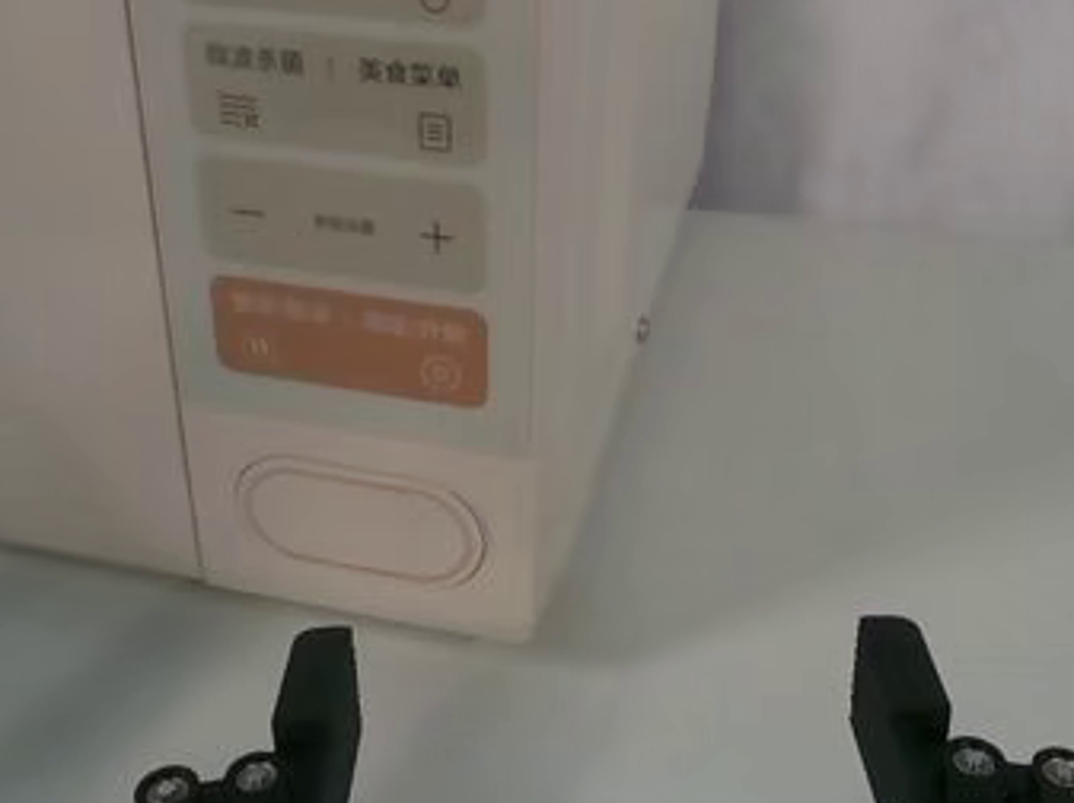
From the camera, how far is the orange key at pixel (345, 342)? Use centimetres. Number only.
25.3
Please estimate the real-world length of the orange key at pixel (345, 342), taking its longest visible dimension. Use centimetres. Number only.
5.8
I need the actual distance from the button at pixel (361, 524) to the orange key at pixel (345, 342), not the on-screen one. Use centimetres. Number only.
4.7
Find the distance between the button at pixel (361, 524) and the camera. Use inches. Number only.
10.8
